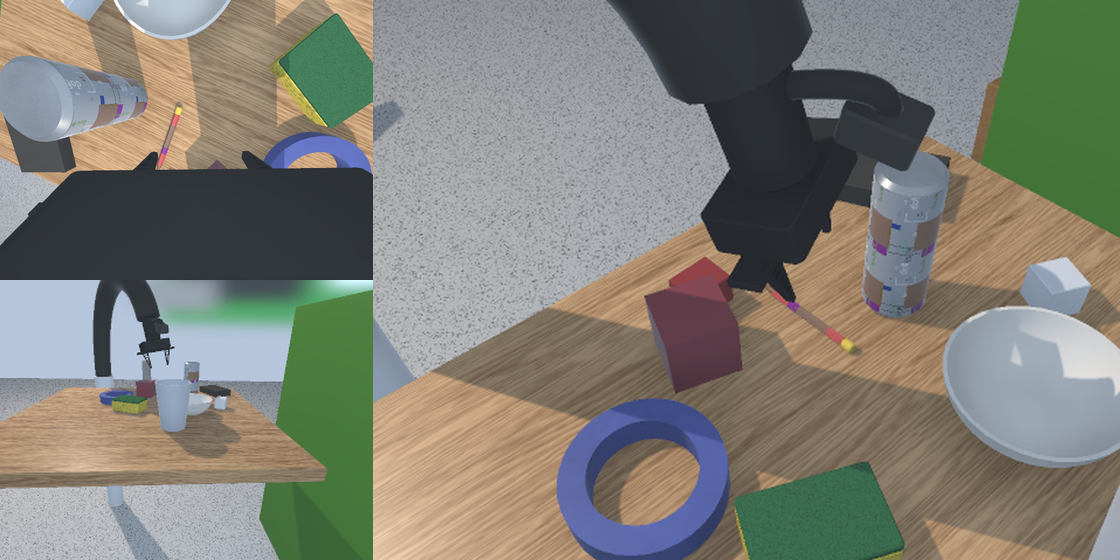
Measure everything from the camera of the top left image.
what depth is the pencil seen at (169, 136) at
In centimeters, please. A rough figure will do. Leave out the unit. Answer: 23
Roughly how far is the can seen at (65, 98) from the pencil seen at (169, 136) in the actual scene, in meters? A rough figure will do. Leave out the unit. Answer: 0.14
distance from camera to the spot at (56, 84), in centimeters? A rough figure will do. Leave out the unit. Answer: 10
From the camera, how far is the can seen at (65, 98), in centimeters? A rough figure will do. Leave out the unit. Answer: 10
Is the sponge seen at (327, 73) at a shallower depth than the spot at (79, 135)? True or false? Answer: True.
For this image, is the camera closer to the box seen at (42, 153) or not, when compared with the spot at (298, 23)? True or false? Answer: False.
